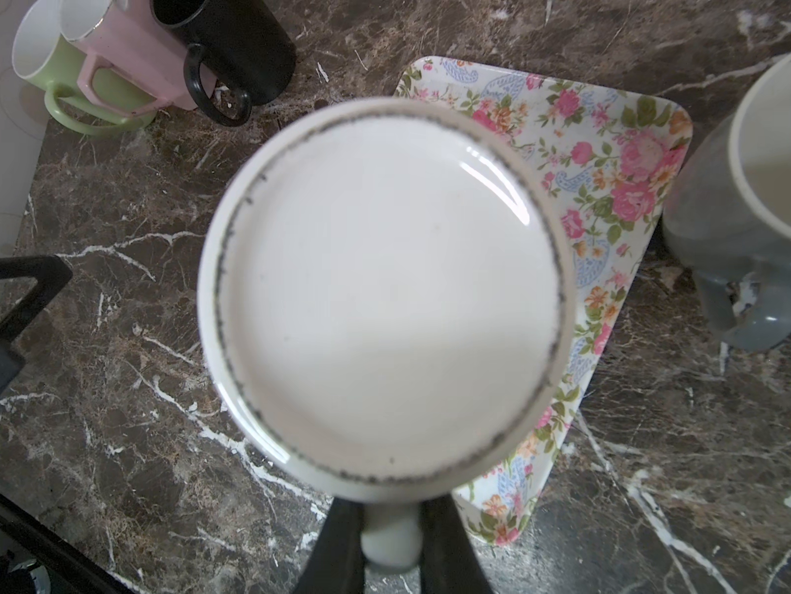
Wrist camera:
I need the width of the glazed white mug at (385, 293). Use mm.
73
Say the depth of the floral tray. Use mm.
237
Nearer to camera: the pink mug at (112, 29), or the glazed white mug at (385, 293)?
glazed white mug
